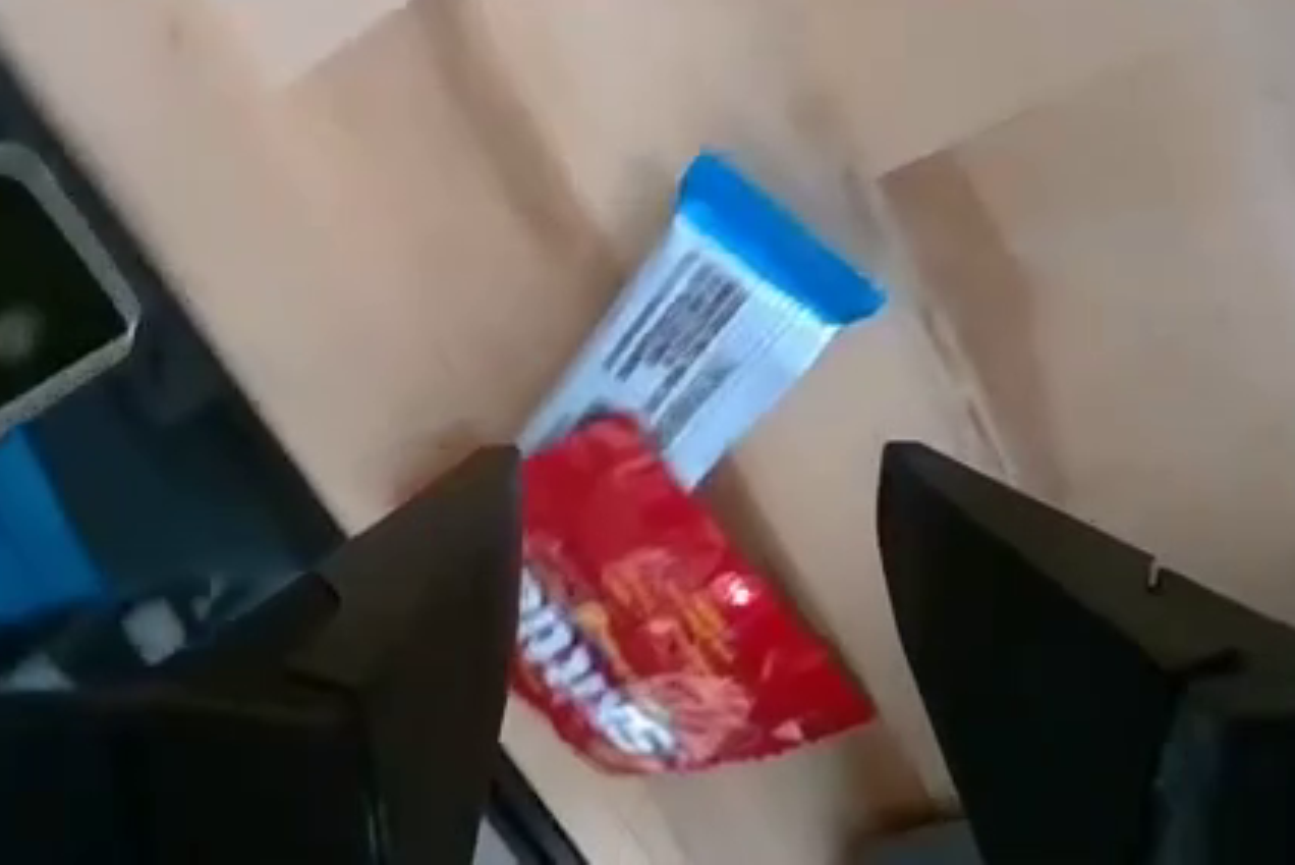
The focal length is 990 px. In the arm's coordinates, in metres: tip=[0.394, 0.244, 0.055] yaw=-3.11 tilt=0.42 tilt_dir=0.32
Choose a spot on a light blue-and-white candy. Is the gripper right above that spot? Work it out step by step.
Light blue-and-white candy: at (716, 322)
Going straight down, the gripper lands at: (817, 307)
Error right in the image ≈ -0.016 m
Error up in the image ≈ -0.005 m
Image right, in the arm's axes = (cos(yaw), sin(yaw)) = (cos(-3.11), sin(-3.11)) = (-1.000, -0.032)
Image up, in the arm's axes = (-sin(yaw), cos(yaw)) = (0.032, -1.000)
Move = error right × image right + error up × image up = -0.016 × (-1.000, -0.032) + (-0.005) × (0.032, -1.000) = (0.016, 0.006) m
Target = tip + move = (0.394, 0.244) + (0.016, 0.006) = (0.410, 0.250) m
Distance to move = √(0.016² + 0.006²) = 0.017 m
Lined up (within 0.02 m)? 0.017 < 0.02, so yes
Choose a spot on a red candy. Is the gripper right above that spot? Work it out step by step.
Red candy: at (649, 631)
Going straight down, the gripper lands at: (817, 307)
Error right in the image ≈ -0.025 m
Error up in the image ≈ -0.072 m
Image right, in the arm's axes = (cos(yaw), sin(yaw)) = (cos(-3.11), sin(-3.11)) = (-1.000, -0.032)
Image up, in the arm's axes = (-sin(yaw), cos(yaw)) = (0.032, -1.000)
Move = error right × image right + error up × image up = -0.025 × (-1.000, -0.032) + (-0.072) × (0.032, -1.000) = (0.023, 0.073) m
Target = tip + move = (0.394, 0.244) + (0.023, 0.073) = (0.417, 0.317) m
Distance to move = √(0.023² + 0.073²) = 0.077 m
Lined up (within 0.02 m)? 0.077 ≥ 0.02, so no
